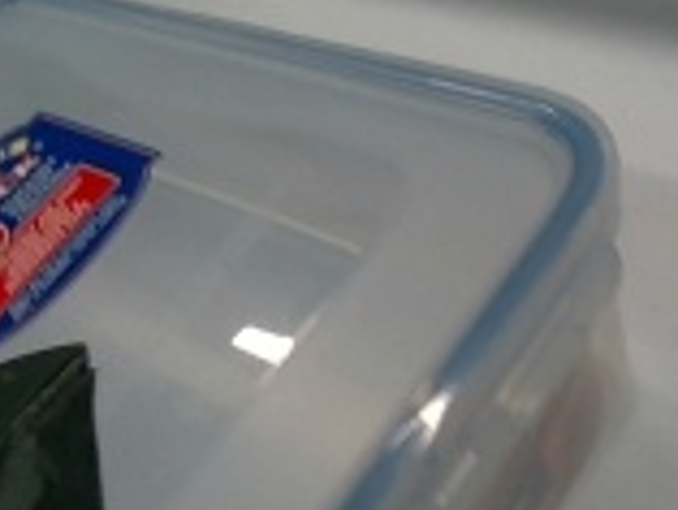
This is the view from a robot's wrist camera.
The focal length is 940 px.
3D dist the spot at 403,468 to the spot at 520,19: 7.4in
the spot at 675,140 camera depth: 8.9in
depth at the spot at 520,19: 10.9in
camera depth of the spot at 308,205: 6.2in
